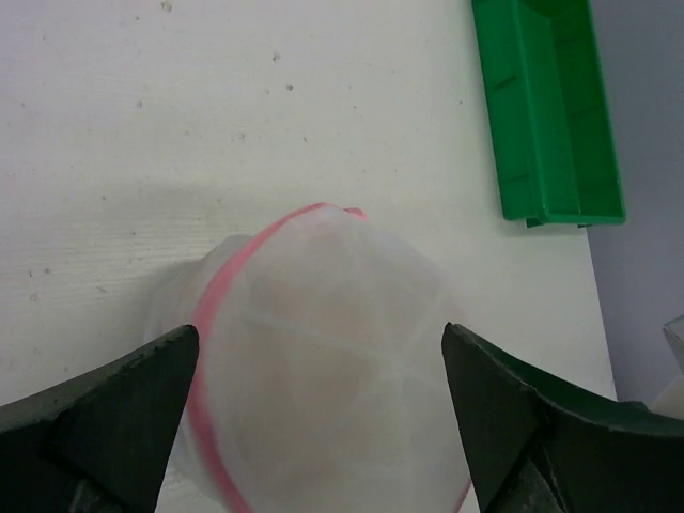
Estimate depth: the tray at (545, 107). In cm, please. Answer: The estimated depth of the tray at (545, 107) from the camera is 64.4cm.
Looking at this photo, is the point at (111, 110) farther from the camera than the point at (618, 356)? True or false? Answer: False
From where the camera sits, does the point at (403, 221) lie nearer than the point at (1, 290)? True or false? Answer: False
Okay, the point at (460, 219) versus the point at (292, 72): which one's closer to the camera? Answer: Between the point at (460, 219) and the point at (292, 72), the one closer to the camera is the point at (292, 72).
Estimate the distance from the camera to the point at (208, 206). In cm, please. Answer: The point at (208, 206) appears at a camera distance of 30.5cm.
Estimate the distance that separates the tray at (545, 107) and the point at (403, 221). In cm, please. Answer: As the crow flies, the tray at (545, 107) to the point at (403, 221) is 38.8cm.
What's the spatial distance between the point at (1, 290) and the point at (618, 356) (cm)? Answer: Going straight from the point at (1, 290) to the point at (618, 356) covers 82.0cm.
